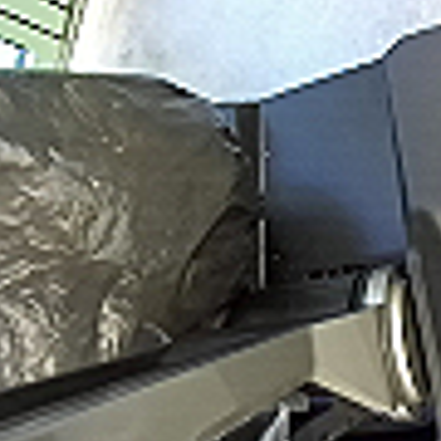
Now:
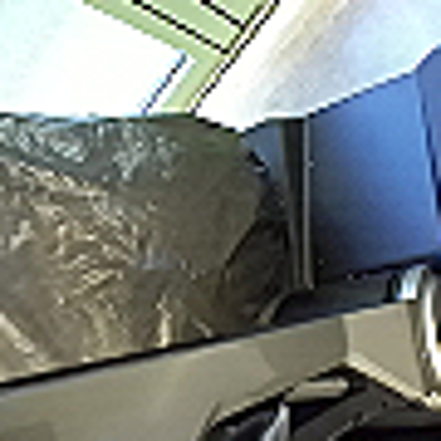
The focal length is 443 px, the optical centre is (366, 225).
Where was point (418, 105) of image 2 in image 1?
[384, 96]
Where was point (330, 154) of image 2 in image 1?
[290, 144]
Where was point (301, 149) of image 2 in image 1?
[256, 137]
